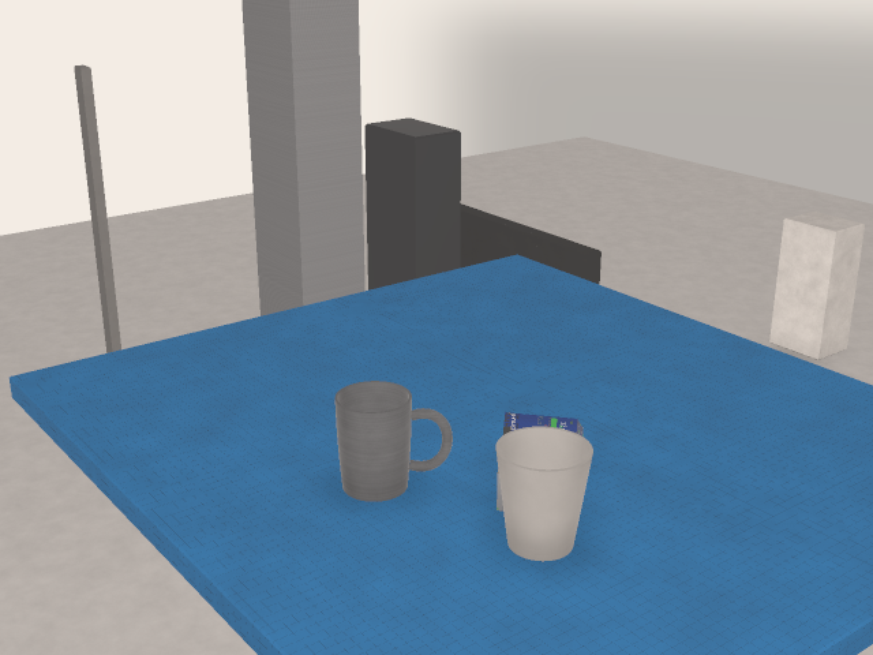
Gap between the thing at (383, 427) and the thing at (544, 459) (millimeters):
86 millimetres
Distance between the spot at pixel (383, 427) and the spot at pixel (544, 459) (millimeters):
150 millimetres
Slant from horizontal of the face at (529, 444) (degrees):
82 degrees
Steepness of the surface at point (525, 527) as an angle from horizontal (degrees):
82 degrees
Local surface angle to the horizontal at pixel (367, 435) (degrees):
88 degrees
